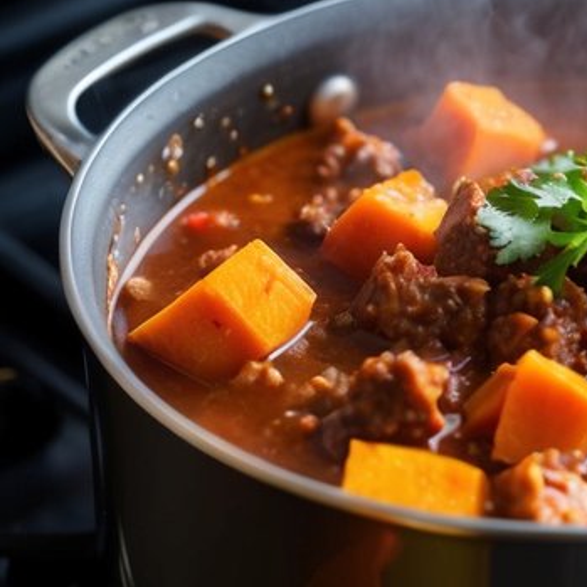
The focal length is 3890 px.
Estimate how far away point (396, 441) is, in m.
0.82
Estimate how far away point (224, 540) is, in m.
0.77
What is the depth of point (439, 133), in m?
0.93
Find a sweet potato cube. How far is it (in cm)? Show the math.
Pixel: (229, 317)
Opposite edges: (150, 354), (303, 280)
Size in pixels = sqrt((303 - 150)^2 + (354 - 280)^2) = 170 px
Real size: about 3.7 cm
Distance from the camera = focal length * real size / size in pixels = 3890 * 3.7 / 170 = 84.7 cm
